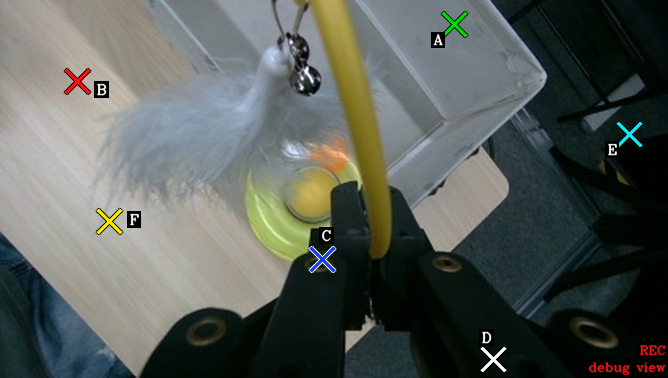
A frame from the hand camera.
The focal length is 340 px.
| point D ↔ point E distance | 177 cm |
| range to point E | 136 cm |
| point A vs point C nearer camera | Point C |
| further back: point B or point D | Point B |
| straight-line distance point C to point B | 53 cm |
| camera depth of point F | 45 cm |
